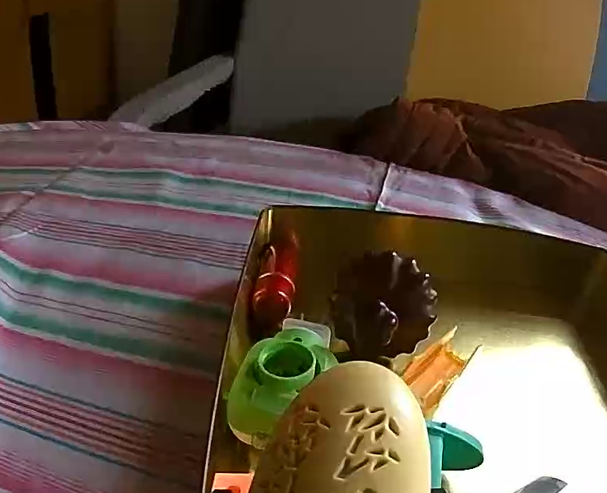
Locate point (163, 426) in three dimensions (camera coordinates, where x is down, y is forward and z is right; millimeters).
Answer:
(95, 249, -78)

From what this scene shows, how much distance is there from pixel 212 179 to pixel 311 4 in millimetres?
678

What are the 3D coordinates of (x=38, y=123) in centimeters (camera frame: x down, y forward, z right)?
(-21.5, 68.3, -40.8)

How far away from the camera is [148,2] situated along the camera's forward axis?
4.246 ft

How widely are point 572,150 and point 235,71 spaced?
732 millimetres

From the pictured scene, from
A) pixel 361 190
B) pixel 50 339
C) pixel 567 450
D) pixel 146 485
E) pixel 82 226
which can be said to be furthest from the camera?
pixel 361 190

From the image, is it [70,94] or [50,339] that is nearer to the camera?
[50,339]

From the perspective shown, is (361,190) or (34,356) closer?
(34,356)

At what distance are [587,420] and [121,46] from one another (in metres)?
1.53

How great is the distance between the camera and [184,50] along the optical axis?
45.25 inches

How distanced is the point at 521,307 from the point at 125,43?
4.650 ft

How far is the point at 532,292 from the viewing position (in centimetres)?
36.8

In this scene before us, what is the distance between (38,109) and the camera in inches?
43.21

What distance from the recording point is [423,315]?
10.69 inches

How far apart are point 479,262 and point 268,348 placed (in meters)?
0.20

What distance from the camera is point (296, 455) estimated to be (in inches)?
3.86

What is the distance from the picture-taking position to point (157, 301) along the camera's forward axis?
0.34 meters

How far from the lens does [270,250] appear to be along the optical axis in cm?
34.6

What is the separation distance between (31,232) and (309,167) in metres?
0.29

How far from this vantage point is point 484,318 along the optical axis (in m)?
0.34

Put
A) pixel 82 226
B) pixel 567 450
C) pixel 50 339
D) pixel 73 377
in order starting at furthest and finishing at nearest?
pixel 82 226 > pixel 50 339 > pixel 73 377 > pixel 567 450

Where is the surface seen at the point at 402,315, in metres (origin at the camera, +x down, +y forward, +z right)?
(0.038, 0.270, 0.055)

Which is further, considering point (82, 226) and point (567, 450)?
point (82, 226)
